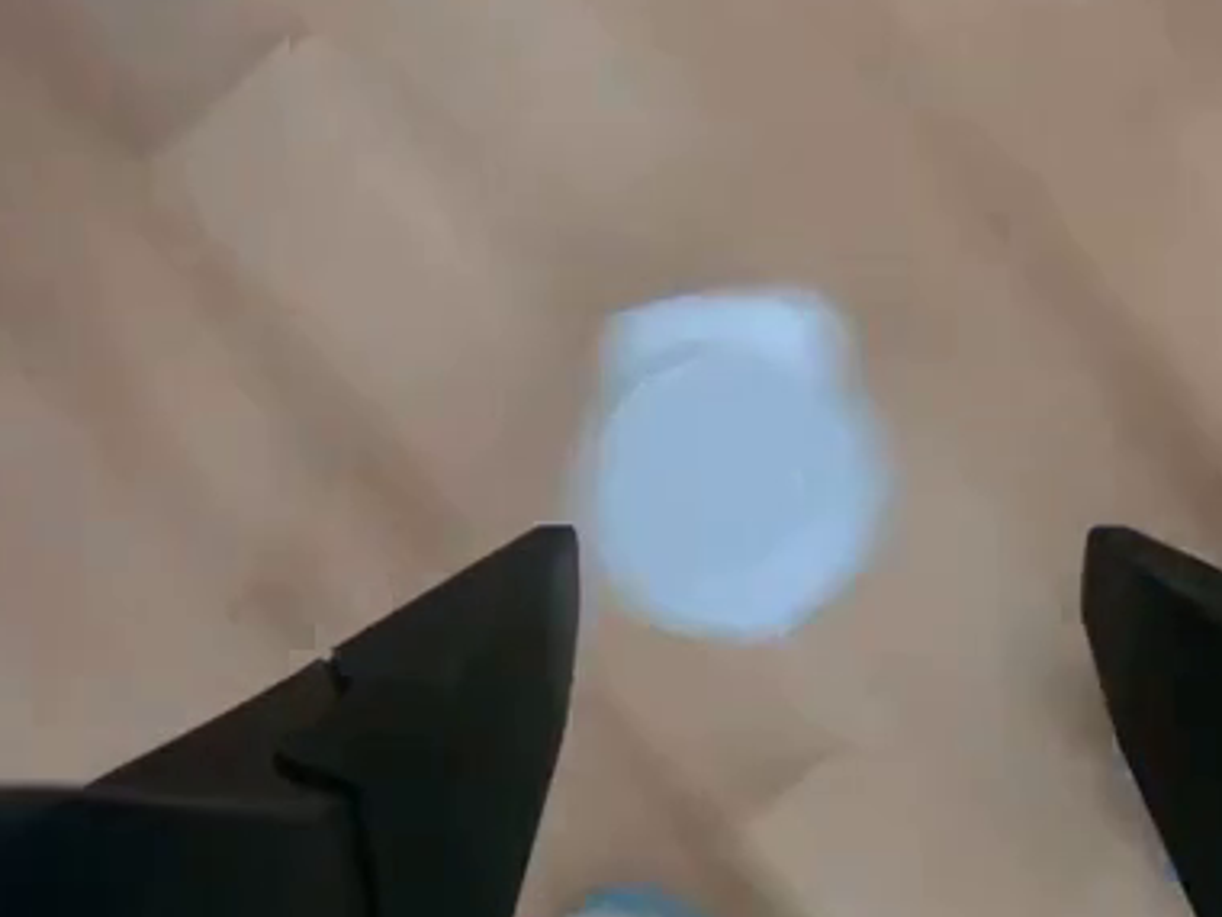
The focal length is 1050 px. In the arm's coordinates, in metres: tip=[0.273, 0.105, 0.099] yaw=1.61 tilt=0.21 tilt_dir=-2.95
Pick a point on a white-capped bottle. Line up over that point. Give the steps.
White-capped bottle: at (728, 458)
Where the gripper would land: (830, 491)
Offset right in the picture ≈ -0.013 m
Offset up in the picture ≈ 0.005 m
Picture right, in the arm's axes = (cos(yaw), sin(yaw)) = (cos(1.61), sin(1.61)) = (-0.039, 0.999)
Picture up, in the arm's axes = (-sin(yaw), cos(yaw)) = (-0.999, -0.039)
Move = offset right × picture right + offset up × picture up = -0.013 × (-0.039, 0.999) + 0.005 × (-0.999, -0.039) = (-0.004, -0.013) m
Target = tip + move = (0.273, 0.105) + (-0.004, -0.013) = (0.269, 0.092) m
Length of the move = √((-0.004)² + (-0.013)²) = 0.014 m
Lined up to begin with (within 0.02 m)? 0.014 < 0.02, so yes
